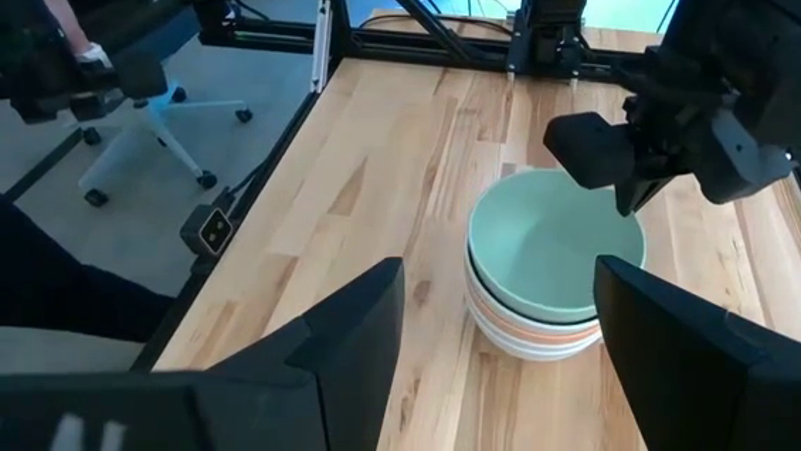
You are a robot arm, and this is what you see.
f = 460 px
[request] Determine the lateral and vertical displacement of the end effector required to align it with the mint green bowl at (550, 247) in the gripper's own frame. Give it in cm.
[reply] It's 7.1 centimetres right and 13.1 centimetres down.
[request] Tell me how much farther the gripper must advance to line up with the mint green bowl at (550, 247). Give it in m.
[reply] 0.275 metres ahead.
